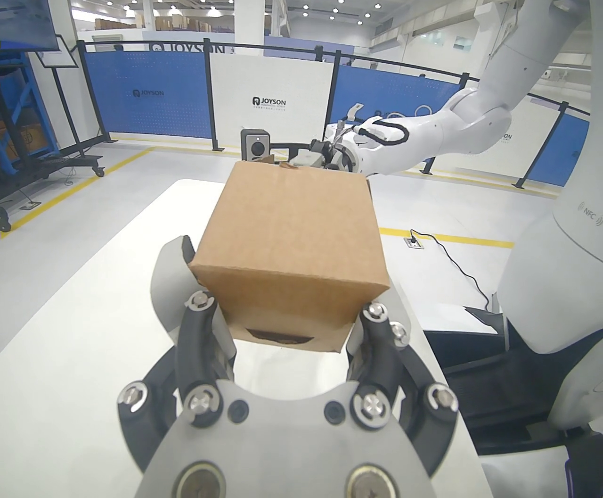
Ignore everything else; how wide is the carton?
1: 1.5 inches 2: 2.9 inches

2

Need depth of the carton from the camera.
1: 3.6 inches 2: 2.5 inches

1

